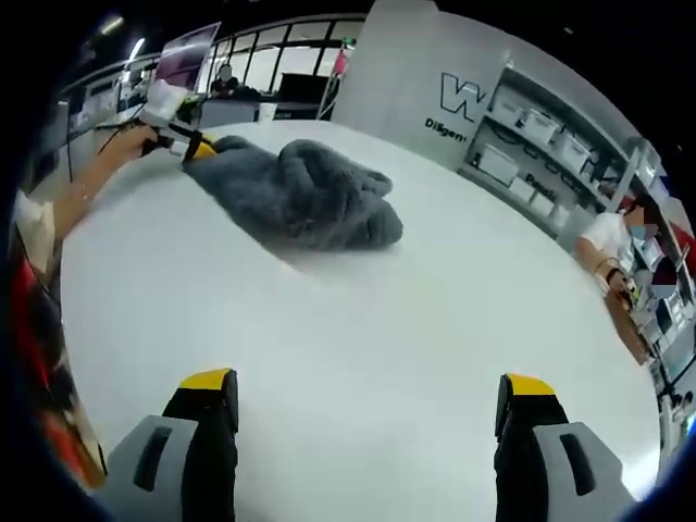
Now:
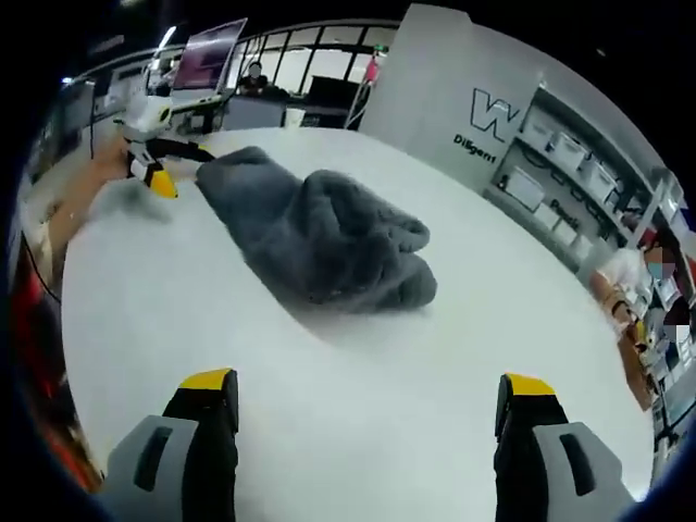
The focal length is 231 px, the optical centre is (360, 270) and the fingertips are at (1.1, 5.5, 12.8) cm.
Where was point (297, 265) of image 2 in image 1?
[277, 212]
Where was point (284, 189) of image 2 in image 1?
[263, 163]
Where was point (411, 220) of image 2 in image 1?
[375, 173]
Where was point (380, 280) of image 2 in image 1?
[346, 210]
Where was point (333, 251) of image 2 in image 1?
[307, 198]
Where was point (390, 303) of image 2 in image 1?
[360, 240]
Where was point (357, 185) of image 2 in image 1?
[326, 149]
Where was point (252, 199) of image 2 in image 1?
[235, 174]
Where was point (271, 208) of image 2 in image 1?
[253, 177]
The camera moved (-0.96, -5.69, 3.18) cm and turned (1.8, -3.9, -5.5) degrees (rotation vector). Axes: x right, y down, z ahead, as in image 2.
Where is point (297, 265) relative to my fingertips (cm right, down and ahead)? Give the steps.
In image 1: (277, 212)
Lens distortion: too large to triangulate
Estimated depth ≈ 19.9 cm
Right of the camera ≈ -5.6 cm
Down from the camera ≈ -0.4 cm
From the fingertips = (right, down, depth) - fingertips = (-5.6, -0.4, 19.9) - (1.1, 5.5, 12.8) = (-6.7, -5.9, 7.1) cm
Between the fingers? no
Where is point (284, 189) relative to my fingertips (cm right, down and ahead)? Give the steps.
In image 1: (263, 163)
Lens distortion: too large to triangulate
Estimated depth ≈ 27.0 cm
Right of the camera ≈ -9.8 cm
Down from the camera ≈ -10.4 cm
From the fingertips = (right, down, depth) - fingertips = (-9.8, -10.4, 27.0) - (1.1, 5.5, 12.8) = (-10.9, -15.9, 14.2) cm
Between the fingers? no
